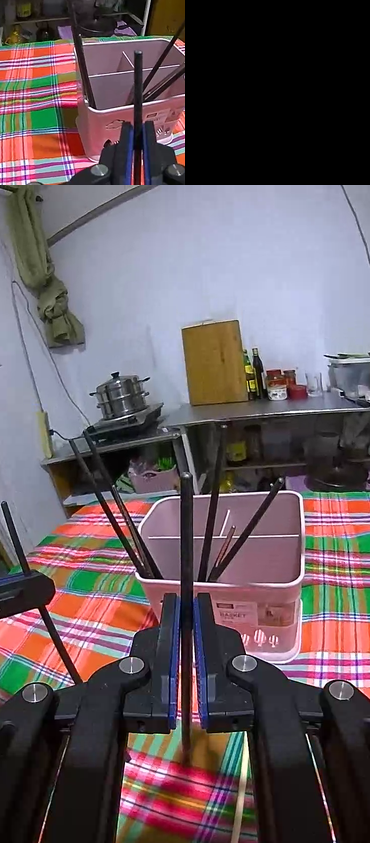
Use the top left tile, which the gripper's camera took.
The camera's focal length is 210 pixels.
Which object lies further away from the lens, the spot at pixel <140, 21> or the pink utensil basket at <113, 123>? Answer in a sentence.
I'd go with the spot at pixel <140, 21>.
distance the spot at pixel <99, 169> and the spot at pixel <91, 26>
Tell me briefly.
roughly 141.7 cm
In this image, which is closer: the spot at pixel <181, 9> or the spot at pixel <29, 110>? Tell me briefly.
The spot at pixel <29, 110>, it seems.
Where along the depth axis is the spot at pixel <154, 59>, counting from the camera? Answer in a sentence.
The depth is 31.9 cm.
I need the depth offset of the spot at pixel <91, 26> relative to the spot at pixel <43, 157>, please. Tell me briefly.
Close to 111.7 cm.
How far does the spot at pixel <99, 169> lie from the point of view of this shot? Answer in a sentence.
Its depth is about 8.3 cm.
